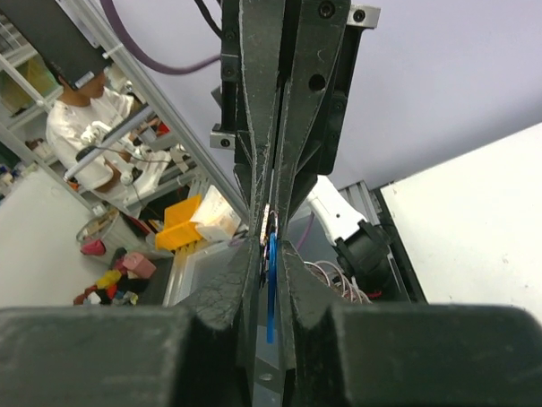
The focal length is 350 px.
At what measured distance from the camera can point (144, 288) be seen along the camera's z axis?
2468mm

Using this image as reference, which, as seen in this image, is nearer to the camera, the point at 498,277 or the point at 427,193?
the point at 498,277

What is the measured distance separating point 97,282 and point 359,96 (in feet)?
7.773

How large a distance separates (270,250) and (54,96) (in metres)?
2.728

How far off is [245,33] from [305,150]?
0.209 feet

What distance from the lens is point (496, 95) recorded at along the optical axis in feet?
2.405

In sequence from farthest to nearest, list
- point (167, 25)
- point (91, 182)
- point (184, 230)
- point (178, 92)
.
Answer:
point (91, 182)
point (184, 230)
point (178, 92)
point (167, 25)

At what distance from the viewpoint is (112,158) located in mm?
1389

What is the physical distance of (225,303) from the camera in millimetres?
79

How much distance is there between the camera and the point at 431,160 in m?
0.832

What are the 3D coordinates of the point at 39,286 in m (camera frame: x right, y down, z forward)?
(-1.418, 0.509, 2.161)

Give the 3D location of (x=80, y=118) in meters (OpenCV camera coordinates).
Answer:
(-0.769, -0.341, 1.418)

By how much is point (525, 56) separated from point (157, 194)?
121.8cm

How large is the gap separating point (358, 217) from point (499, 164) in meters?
0.361

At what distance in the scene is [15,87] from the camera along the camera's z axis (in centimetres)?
229.9

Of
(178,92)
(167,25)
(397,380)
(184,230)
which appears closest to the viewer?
(397,380)

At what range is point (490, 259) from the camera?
0.578m

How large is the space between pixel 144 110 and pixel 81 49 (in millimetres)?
178

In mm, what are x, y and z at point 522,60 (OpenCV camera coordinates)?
(502, -285, 688)

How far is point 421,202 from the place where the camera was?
2.413ft

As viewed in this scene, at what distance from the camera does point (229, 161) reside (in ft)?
2.669

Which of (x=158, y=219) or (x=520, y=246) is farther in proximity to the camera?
(x=158, y=219)

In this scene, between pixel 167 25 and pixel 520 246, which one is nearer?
pixel 520 246
